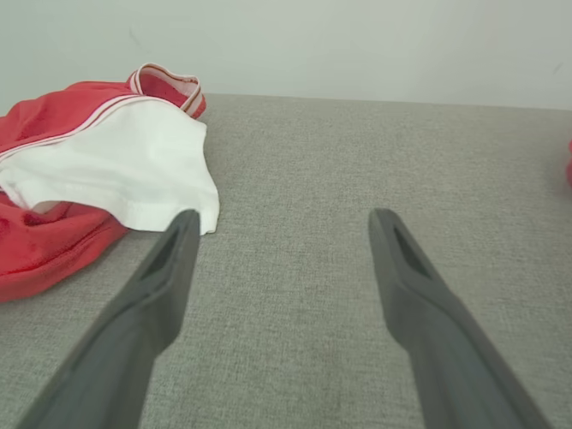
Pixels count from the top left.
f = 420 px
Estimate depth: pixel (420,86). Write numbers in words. fifty-eight centimetres
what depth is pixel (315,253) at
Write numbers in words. twenty-four centimetres
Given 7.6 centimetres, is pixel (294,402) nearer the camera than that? nope
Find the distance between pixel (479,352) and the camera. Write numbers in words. seven centimetres
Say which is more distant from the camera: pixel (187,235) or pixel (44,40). pixel (44,40)
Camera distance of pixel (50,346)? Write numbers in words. twenty centimetres
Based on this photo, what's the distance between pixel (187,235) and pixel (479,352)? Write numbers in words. six centimetres
